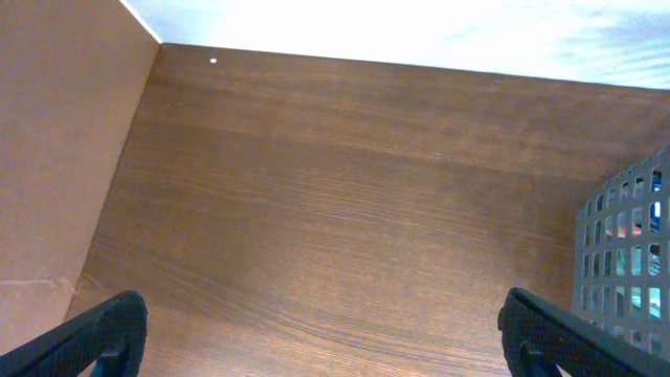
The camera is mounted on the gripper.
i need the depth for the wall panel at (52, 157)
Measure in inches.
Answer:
17.7 in
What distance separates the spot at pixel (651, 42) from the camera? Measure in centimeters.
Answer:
39.7 cm
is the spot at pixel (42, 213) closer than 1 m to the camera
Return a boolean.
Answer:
true
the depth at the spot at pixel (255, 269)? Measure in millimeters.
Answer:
481 mm
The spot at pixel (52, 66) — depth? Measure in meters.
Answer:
0.430 m
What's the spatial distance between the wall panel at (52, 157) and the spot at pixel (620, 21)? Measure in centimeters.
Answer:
71.6 cm
